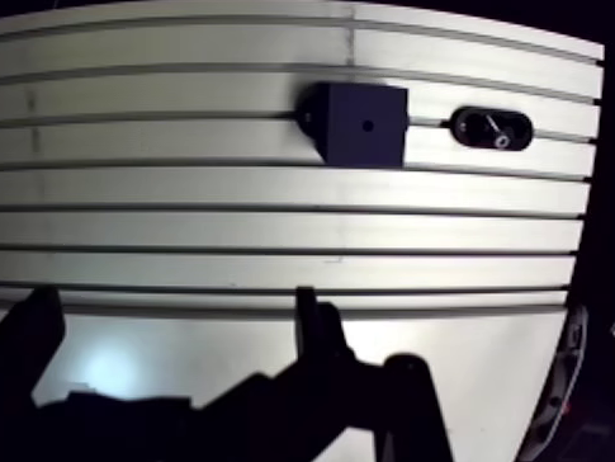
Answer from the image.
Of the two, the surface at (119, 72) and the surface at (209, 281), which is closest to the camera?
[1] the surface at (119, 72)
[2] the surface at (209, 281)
[1] the surface at (119, 72)
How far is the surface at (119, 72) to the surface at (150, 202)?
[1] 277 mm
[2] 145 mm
[2] 145 mm
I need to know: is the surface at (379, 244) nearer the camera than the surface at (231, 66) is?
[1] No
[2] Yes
[1] No
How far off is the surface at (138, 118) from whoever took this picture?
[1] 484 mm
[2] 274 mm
[1] 484 mm
